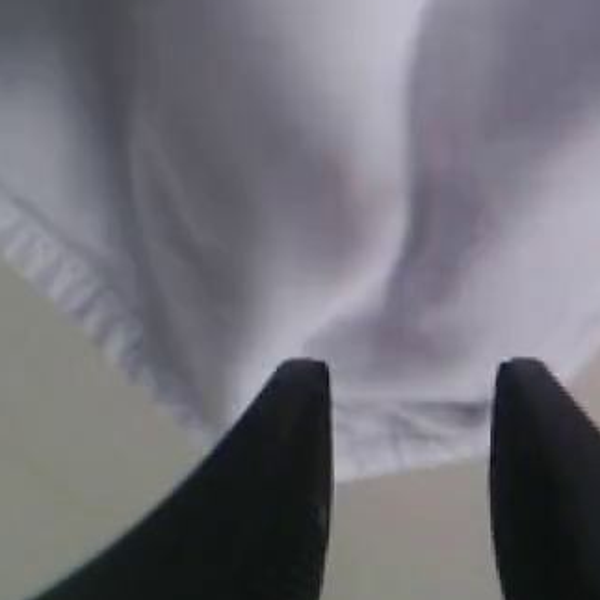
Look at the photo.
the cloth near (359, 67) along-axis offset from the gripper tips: 1.9 in.
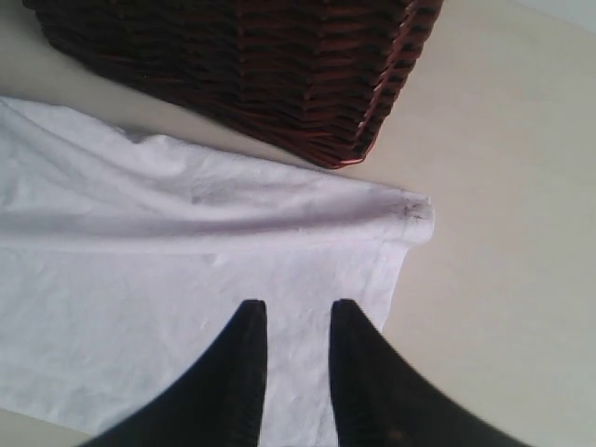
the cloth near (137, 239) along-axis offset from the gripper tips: 7.9 in.
